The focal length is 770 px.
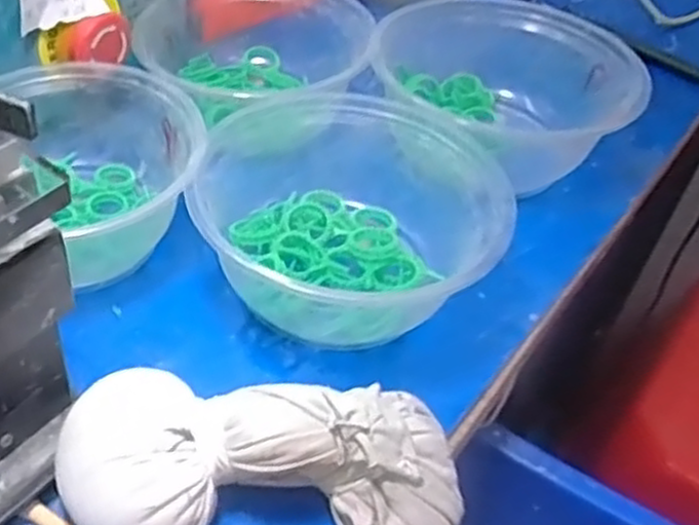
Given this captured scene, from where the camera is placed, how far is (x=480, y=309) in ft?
1.250

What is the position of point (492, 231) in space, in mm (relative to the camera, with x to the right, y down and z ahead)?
(55, -14, 340)

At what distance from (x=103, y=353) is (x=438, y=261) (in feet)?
0.522

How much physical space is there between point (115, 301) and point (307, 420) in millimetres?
129

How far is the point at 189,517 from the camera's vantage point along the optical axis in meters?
0.259

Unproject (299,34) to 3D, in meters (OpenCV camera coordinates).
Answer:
(-0.033, -0.145, 0.489)

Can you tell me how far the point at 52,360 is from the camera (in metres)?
0.270

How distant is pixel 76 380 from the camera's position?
0.319 meters

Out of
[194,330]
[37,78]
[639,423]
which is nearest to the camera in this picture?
[194,330]

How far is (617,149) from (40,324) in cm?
34.6

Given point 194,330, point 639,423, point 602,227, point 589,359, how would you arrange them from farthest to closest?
1. point 589,359
2. point 639,423
3. point 602,227
4. point 194,330

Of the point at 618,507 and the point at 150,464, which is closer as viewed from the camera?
the point at 150,464

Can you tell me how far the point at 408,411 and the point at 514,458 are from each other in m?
0.124

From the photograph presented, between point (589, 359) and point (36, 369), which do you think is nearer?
point (36, 369)

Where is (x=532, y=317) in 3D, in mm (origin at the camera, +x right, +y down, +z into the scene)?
(78, 24, 380)

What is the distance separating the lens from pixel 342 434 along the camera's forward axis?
27.5 centimetres

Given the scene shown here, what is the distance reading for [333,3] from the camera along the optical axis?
1.524 feet

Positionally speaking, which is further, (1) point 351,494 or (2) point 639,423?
(2) point 639,423

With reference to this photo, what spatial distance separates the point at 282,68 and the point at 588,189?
19.3cm

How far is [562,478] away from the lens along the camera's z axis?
0.397m

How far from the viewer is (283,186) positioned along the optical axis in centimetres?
40.5

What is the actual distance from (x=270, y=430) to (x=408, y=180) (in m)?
0.171

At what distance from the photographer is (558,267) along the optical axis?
1.335ft
